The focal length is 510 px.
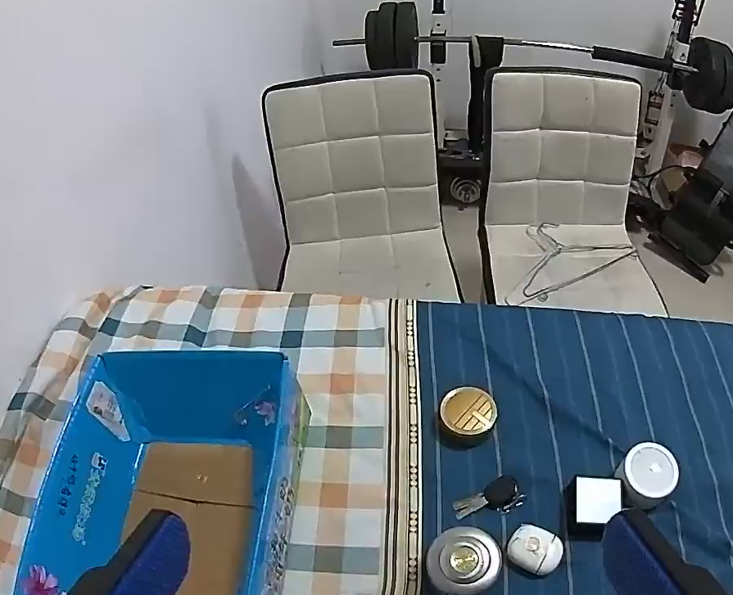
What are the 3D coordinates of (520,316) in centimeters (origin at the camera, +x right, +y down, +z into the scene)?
(20.5, 2.2, 65.1)

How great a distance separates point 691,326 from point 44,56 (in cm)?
100.5

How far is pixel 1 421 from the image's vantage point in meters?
0.519

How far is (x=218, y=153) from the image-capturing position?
1.154 m

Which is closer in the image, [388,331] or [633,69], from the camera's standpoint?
[388,331]

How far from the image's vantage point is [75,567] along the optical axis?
0.400m

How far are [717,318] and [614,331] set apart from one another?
4.334ft

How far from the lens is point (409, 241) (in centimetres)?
124.8

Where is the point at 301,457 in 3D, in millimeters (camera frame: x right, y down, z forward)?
(-72, 173, 525)

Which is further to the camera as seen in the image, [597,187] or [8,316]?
[597,187]

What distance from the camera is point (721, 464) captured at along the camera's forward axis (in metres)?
0.465

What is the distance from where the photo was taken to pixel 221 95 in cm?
113.0

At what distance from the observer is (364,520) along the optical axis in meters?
0.480

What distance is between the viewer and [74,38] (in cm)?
60.8

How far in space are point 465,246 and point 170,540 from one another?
5.535ft

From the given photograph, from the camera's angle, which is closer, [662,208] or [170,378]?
[170,378]

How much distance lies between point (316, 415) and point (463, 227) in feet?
4.697

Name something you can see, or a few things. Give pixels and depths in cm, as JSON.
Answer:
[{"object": "gold round tin", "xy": [468, 415], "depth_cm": 53.4}, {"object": "silver round tin", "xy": [463, 561], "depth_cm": 40.1}, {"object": "white round puck", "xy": [652, 475], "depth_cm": 44.7}, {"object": "white oval case", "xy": [536, 548], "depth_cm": 42.5}, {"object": "dark cube charger", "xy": [597, 503], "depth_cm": 44.2}, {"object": "keys", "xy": [490, 497], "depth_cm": 48.0}]
